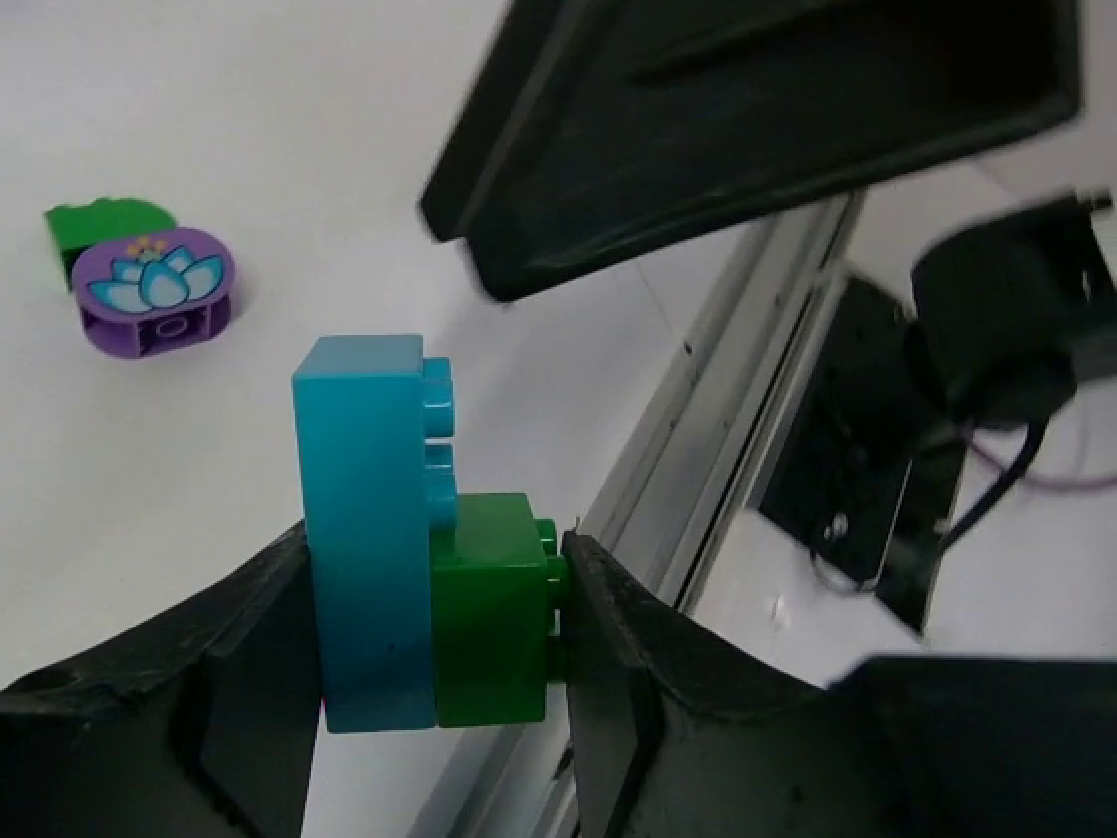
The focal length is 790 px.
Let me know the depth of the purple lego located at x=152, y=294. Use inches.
12.2 in
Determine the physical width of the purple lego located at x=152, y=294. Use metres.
0.059 m
